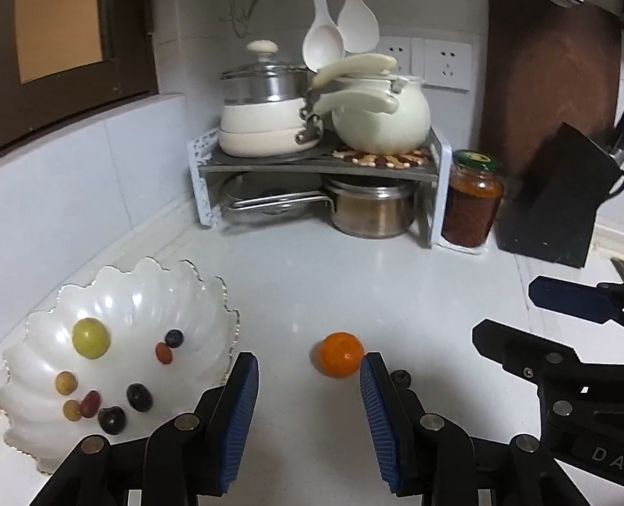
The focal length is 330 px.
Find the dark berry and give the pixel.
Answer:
(400, 376)

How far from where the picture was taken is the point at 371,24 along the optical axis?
0.41m

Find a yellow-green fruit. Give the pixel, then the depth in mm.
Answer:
(91,338), 300 mm

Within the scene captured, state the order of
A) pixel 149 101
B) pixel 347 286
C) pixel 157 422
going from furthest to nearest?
pixel 149 101
pixel 347 286
pixel 157 422

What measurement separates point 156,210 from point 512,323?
567mm

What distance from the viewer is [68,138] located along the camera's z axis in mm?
323

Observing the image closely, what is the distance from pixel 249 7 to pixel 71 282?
523 mm

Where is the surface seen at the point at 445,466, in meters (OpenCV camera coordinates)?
(0.030, 0.047, 0.057)

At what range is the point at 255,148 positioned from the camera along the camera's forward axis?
469 millimetres

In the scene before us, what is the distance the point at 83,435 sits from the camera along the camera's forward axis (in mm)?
223

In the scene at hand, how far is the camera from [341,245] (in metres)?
0.51

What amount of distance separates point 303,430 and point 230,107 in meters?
0.45

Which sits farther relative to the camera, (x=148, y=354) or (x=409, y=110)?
(x=409, y=110)

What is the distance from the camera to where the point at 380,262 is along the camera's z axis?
0.47 meters

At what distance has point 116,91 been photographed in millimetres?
434

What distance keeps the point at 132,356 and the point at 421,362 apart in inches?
12.59

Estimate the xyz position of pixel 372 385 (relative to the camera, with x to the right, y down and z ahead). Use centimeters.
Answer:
(1.9, 4.2, 9.7)

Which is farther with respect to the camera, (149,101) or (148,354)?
(149,101)

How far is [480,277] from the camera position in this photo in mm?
429
